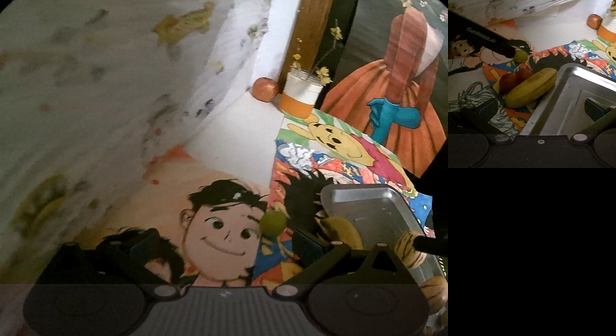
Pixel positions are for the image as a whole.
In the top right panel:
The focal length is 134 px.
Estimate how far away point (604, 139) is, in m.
0.05
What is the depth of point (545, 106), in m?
0.18
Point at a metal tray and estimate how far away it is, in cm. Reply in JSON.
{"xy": [584, 92], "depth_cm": 23.5}
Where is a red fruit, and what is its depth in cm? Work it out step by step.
Position in the image: (513, 79)
Endpoints: (499, 88), (516, 75)
Apparent size = √((516 − 499)² + (88 − 75)²) = 21 px
True size ≈ 3.2 cm
Depth = focal length × true size / apparent size = 134 × 3.2 / 21 = 20.4 cm
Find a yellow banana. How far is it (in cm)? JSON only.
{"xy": [532, 88], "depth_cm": 17.8}
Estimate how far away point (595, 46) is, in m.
0.39
